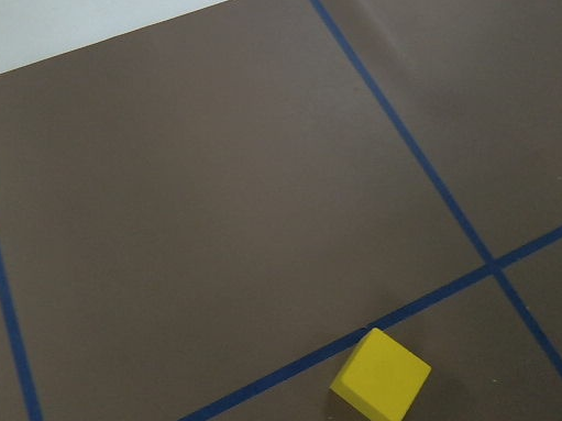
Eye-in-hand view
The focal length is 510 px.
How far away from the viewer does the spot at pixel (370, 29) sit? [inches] 21.3
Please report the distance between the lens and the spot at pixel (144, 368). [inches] 15.3
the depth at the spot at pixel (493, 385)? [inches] 15.9
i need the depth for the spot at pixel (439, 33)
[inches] 21.4
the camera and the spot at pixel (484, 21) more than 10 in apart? yep
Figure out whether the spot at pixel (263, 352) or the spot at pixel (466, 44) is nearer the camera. spot at pixel (263, 352)
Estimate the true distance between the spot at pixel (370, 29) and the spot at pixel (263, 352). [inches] 13.8
